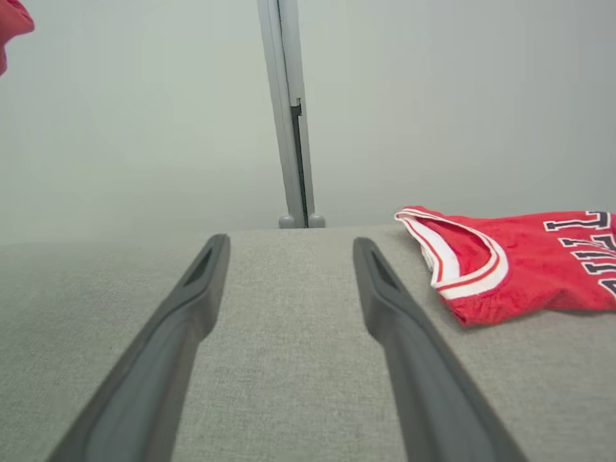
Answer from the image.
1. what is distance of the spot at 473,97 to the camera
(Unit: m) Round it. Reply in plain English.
Along the camera's viewing axis, the spot at 473,97 is 0.58 m out.
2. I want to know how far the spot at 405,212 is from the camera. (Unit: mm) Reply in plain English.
Along the camera's viewing axis, the spot at 405,212 is 388 mm out.
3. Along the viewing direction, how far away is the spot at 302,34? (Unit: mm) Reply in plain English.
The z-distance from the camera to the spot at 302,34 is 564 mm.
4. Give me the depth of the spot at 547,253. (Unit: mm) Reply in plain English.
The distance between the lens and the spot at 547,253 is 304 mm.
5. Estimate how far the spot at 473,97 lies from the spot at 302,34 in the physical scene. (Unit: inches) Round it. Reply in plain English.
Measured in 3D, the distance from the spot at 302,34 to the spot at 473,97 is 13 in.
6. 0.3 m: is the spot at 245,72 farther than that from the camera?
Yes.
